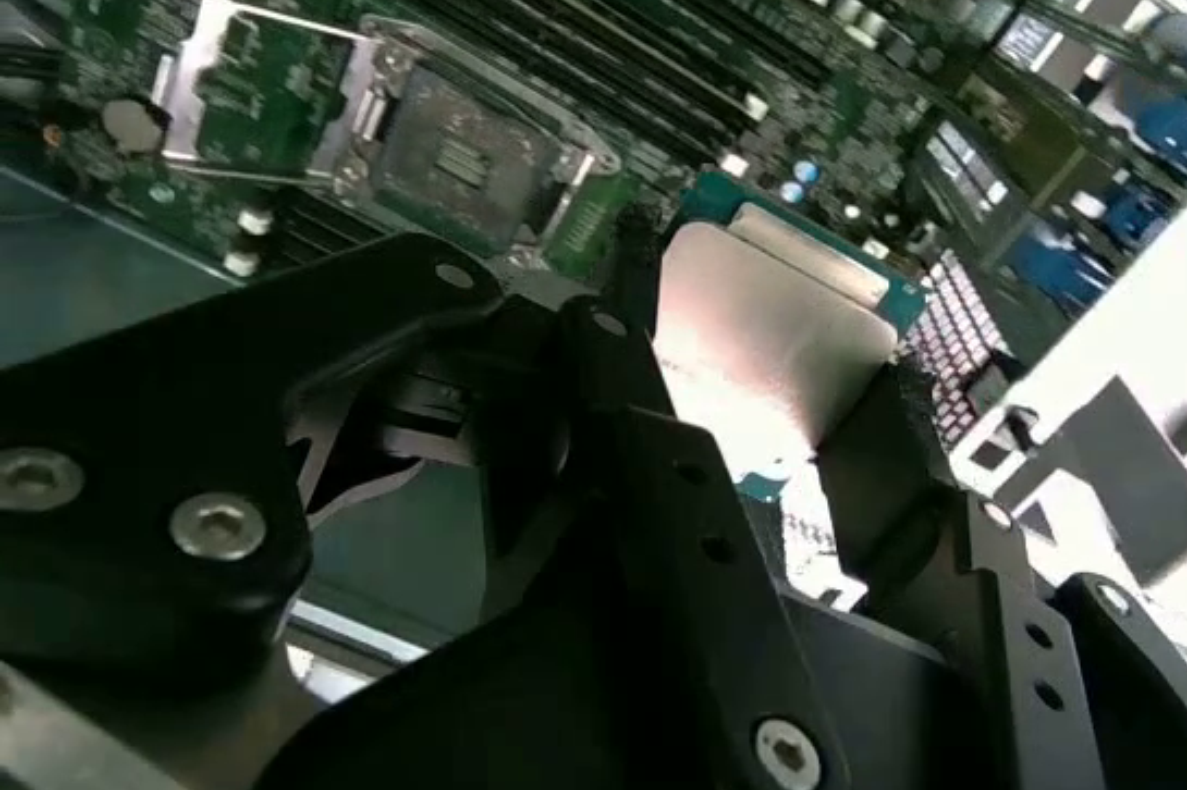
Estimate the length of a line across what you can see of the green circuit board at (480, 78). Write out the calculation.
Real size ≈ 32.2 cm
Edges: (64, 78), (933, 78)
Size in the image = 933 - 64 = 869 px
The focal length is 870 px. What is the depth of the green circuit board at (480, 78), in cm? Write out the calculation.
Distance = focal length × real size / size in the image = 870 × 32.2 / 869 = 32.2 cm
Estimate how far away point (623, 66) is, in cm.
31.1
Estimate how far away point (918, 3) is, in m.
0.297
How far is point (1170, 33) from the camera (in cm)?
30.7
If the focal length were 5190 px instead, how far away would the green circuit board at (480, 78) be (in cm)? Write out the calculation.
Distance = focal length × real size / size in the image = 5190 × 32.2 / 869 = 192.3 cm
